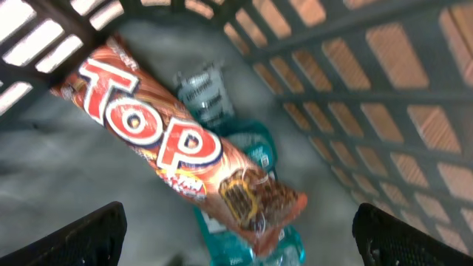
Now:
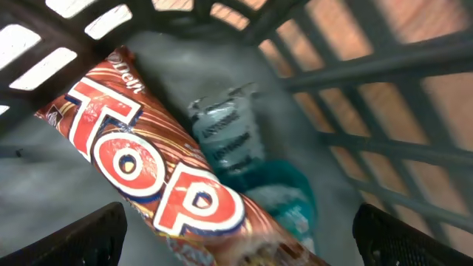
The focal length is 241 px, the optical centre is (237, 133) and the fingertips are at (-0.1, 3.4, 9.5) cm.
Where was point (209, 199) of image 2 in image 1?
[196, 141]
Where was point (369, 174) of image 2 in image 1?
[311, 120]
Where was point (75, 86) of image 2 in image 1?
[85, 66]
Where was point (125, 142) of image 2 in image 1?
[130, 106]
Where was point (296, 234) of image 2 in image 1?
[261, 167]
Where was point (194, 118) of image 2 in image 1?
[178, 87]
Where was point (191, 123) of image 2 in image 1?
[177, 91]
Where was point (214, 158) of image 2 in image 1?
[196, 115]
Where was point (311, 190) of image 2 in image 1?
[270, 136]
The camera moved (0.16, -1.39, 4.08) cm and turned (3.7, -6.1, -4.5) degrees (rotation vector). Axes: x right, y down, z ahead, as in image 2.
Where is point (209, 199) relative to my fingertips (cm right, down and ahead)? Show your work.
Match in image 1: (196, 141)
Lens distortion: small
With the camera's turn undone = (196, 141) rotated by (-3.7, 6.1, 4.5) degrees = (221, 154)
Parallax in y = 154 - 199 = -45 px
Pixels from centre = 154 - 133 = 21 px
Depth = (focal length · move down - pixels from centre · move ahead) / parallax = (241 · (-1.39) - 21 · 4.08) / (-45) = (-334.99 - 85.68) / (-45) = -420.67 / (-45) = 9.3 cm
Right of the camera = (x - centre x) · depth / focal length = (209 - 237) · 9.3 / 241 = -1.1 cm
Down from the camera = (y - centre y) · depth / focal length = (199 - 133) · 9.3 / 241 = 2.5 cm
From the fingertips = (right, down, depth) - fingertips = (-1.1, 2.5, 9.3) - (-0.1, 3.4, 9.5) = (-1.0, -0.9, -0.2) cm
If I closed now, would that point be between the fingertips? yes
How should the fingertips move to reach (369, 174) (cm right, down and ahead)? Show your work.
Match in image 1: (311, 120)
Lens distortion: small
With the camera's turn undone = (311, 120) rotated by (-3.7, 6.1, 4.5) degrees = (340, 142)
Parallax in y = 142 - 174 = -32 px
Pixels from centre = 142 - 133 = 9 px
Depth = (focal length · move down - pixels from centre · move ahead) / parallax = (241 · (-1.39) - 9 · 4.08) / (-32) = (-334.99 - 36.72) / (-32) = -371.71 / (-32) = 11.6 cm
Right of the camera = (x - centre x) · depth / focal length = (369 - 237) · 11.6 / 241 = 6.4 cm
Down from the camera = (y - centre y) · depth / focal length = (174 - 133) · 11.6 / 241 = 2.0 cm
From the fingertips = (right, down, depth) - fingertips = (6.4, 2.0, 11.6) - (-0.1, 3.4, 9.5) = (6.5, -1.4, 2.1) cm
If I closed now, would that point be between the fingertips? no
